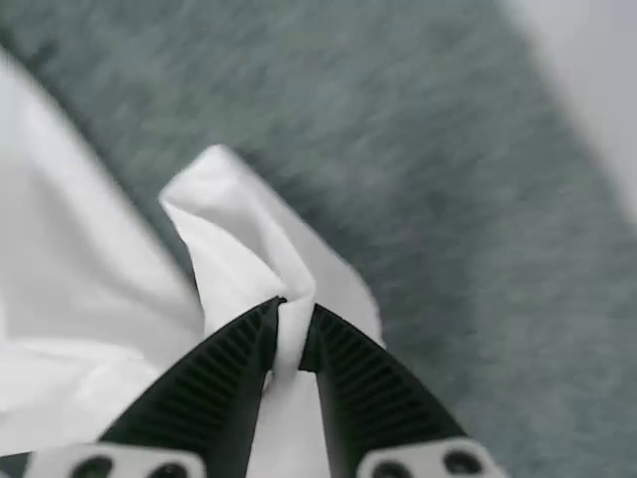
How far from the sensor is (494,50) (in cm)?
21.9

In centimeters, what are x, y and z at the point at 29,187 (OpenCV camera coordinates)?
(-10.4, -1.8, 15.6)

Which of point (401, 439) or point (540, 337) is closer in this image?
point (401, 439)

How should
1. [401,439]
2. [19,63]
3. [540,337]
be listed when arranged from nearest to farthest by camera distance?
[401,439] < [19,63] < [540,337]

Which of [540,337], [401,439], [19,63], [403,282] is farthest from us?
[540,337]

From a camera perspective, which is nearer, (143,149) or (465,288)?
(143,149)

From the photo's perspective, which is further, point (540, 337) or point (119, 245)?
point (540, 337)

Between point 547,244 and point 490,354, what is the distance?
67 millimetres

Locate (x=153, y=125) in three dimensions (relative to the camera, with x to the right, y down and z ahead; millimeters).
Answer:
(-66, -43, 170)

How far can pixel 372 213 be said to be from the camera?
0.204 meters

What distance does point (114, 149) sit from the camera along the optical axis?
166 mm

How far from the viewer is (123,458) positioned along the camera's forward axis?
7.1 cm

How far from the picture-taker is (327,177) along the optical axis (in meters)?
0.196

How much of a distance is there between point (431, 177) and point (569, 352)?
134mm

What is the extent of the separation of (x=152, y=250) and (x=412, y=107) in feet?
0.423

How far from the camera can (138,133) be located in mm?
168

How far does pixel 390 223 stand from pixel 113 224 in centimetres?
11.6

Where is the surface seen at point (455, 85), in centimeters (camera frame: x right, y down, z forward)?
(6.0, -7.3, 21.4)

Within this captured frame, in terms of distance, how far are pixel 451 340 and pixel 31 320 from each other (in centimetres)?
17.8

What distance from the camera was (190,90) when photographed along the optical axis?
173mm

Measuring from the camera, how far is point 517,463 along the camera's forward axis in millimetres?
246

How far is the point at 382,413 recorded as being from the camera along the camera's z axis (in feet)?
0.292

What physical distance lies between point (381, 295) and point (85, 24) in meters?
0.159
